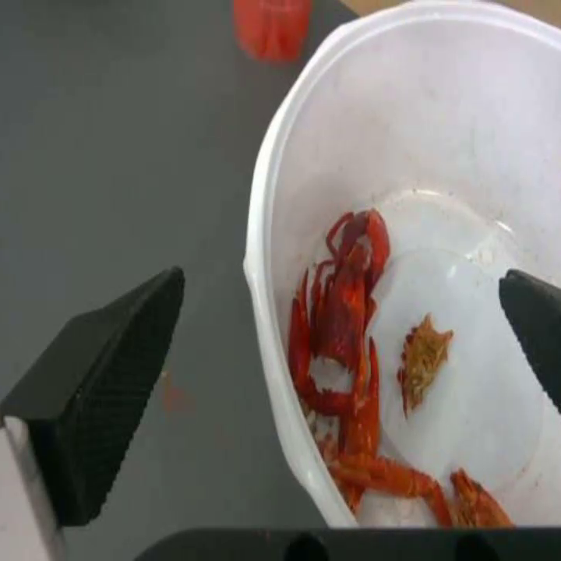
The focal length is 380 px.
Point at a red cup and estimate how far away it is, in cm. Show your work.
Position in the image: (270, 26)
Opposite edges: (235, 30), (307, 30)
Span in pixels = 307 - 235 = 72 px
Real span ≈ 5.4 cm
Depth = focal length * real span / span in pixels = 380 * 5.4 / 72 = 28.5 cm
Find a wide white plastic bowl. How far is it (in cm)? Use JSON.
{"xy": [504, 146], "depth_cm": 23.0}
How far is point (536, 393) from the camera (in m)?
0.222
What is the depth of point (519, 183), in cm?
23.7
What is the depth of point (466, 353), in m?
0.222
